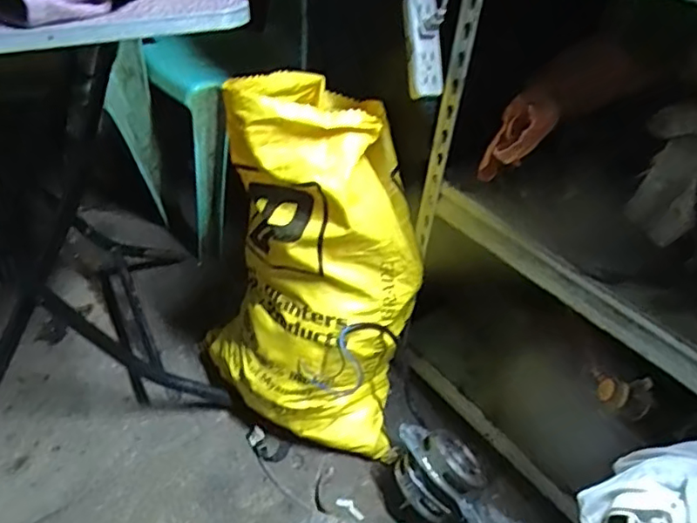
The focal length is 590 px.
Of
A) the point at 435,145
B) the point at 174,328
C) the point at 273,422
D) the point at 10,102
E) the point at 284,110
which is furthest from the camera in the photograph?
the point at 174,328

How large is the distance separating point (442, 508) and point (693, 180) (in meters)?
0.56

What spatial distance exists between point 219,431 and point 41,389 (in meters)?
0.34

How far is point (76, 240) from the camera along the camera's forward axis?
1388 millimetres

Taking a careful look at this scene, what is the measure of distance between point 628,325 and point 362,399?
0.44 m

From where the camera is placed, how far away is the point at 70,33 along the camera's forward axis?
0.53 meters

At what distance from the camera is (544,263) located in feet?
2.67

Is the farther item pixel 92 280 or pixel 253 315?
pixel 92 280

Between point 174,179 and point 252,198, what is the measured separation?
641mm

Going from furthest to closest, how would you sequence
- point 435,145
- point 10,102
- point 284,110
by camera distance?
point 10,102 > point 435,145 > point 284,110

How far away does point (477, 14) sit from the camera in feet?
2.54

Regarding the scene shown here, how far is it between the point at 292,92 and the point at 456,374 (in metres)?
0.60

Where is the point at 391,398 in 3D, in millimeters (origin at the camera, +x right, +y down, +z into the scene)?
(82, 263, 1137)

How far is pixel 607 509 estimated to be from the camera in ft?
1.99

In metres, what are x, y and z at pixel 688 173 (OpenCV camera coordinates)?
(0.393, -0.102, 0.707)

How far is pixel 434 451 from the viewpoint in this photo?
883mm

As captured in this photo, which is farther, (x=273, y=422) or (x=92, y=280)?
(x=92, y=280)

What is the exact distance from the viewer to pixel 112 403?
1.04m

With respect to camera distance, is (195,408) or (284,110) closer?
(284,110)

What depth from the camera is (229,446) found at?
3.224 ft

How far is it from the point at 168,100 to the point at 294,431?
72.5 cm

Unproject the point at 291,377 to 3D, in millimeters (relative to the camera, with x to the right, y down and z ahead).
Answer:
(-90, 182, 919)

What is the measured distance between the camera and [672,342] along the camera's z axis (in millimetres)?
711
